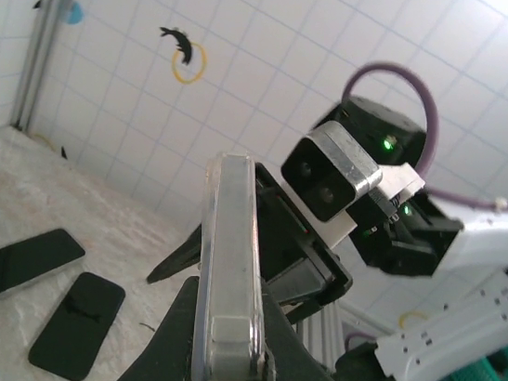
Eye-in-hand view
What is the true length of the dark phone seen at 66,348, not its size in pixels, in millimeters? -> roughly 143 millimeters
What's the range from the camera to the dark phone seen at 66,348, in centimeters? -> roughly 44.0 centimeters
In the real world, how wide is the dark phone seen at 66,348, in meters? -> roughly 0.071 meters
